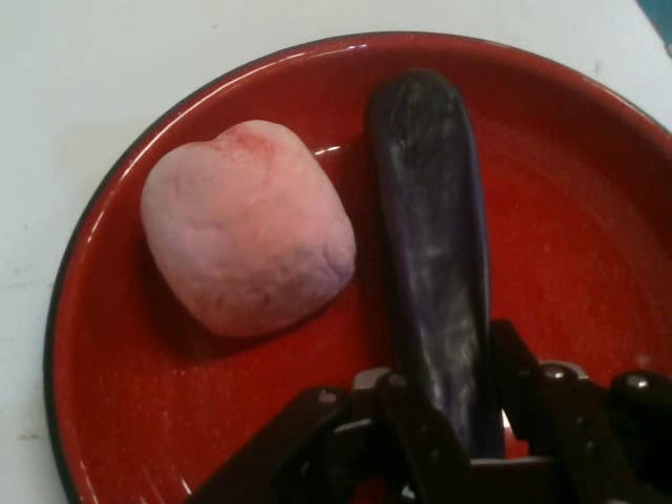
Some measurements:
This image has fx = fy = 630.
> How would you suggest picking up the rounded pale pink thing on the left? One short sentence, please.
Grip it gently around its sides so that it doesn't get dented or slip away.
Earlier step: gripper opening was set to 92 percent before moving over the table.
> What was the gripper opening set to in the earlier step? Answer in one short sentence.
The gripper opening was set to 92 percent.
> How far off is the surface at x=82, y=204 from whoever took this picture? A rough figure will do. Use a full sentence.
Measured from the camera, the surface at x=82, y=204 is 262 millimetres away.
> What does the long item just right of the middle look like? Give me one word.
Eggplant
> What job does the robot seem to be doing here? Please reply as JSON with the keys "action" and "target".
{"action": "picking up or putting down", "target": "long dark purple object"}
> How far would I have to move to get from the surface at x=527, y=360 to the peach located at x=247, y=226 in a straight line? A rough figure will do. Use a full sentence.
The Euclidean distance from the surface at x=527, y=360 to the peach located at x=247, y=226 measures 88 millimetres.
